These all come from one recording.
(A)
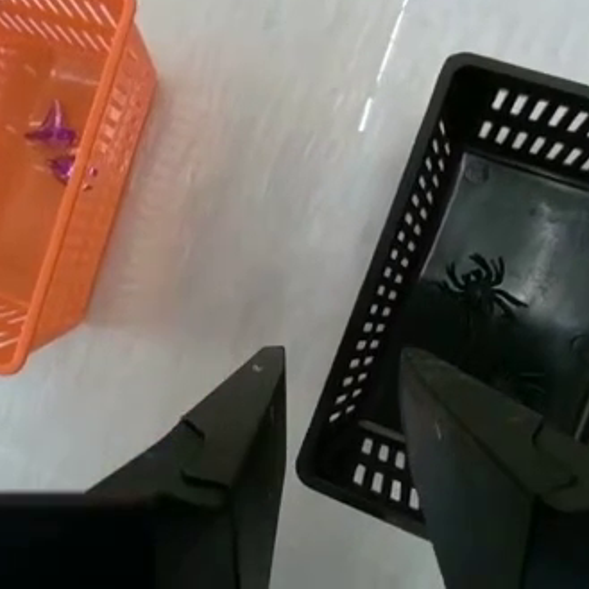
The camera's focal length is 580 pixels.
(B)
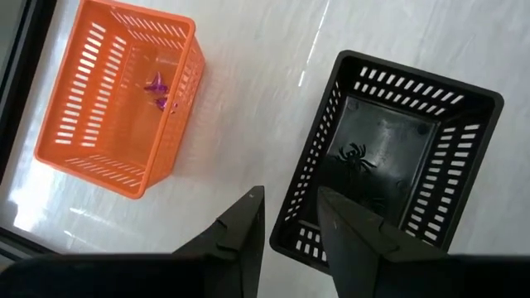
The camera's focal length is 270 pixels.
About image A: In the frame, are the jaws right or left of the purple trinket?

right

